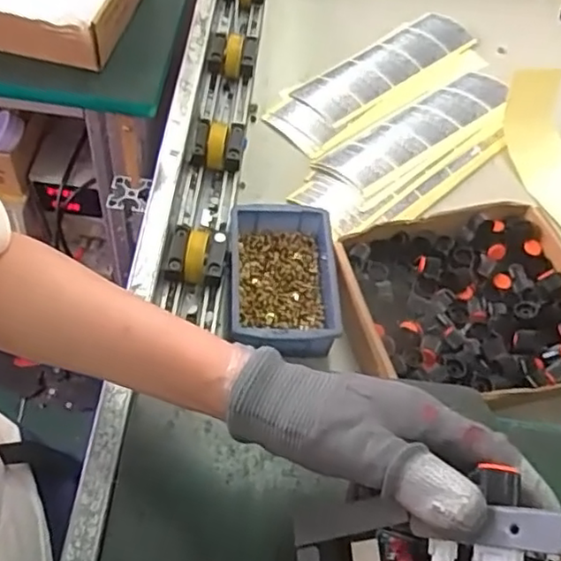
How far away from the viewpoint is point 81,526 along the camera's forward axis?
398mm

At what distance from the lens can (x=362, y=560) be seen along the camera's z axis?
11.80 inches

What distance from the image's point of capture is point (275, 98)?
2.559 ft

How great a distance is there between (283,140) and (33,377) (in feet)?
2.65

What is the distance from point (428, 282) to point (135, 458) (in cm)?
32.9

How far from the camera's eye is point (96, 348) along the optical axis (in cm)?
35.3

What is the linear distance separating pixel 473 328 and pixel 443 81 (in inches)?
14.73

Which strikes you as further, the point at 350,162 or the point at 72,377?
the point at 72,377

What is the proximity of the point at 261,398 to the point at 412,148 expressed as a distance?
49.8 centimetres

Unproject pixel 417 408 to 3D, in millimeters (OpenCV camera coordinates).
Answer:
(64, 60, 303)

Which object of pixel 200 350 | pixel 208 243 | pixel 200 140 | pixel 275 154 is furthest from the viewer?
pixel 275 154

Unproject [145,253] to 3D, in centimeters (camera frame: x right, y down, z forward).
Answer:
(-11.4, -2.2, 52.8)

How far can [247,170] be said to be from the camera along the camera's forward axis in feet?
2.35

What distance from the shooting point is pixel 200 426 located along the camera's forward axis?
441mm

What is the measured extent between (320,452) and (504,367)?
32.8 centimetres

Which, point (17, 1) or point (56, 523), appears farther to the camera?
point (17, 1)

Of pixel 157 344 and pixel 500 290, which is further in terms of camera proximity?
pixel 500 290

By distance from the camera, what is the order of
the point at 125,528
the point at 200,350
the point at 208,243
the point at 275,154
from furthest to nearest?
the point at 275,154, the point at 208,243, the point at 125,528, the point at 200,350

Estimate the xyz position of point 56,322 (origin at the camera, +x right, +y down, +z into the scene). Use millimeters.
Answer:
(-130, 25, 358)

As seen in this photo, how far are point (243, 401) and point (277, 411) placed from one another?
18mm

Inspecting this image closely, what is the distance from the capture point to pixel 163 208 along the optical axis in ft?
1.85

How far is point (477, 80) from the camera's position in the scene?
0.83 metres

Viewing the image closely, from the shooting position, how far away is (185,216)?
0.62 m
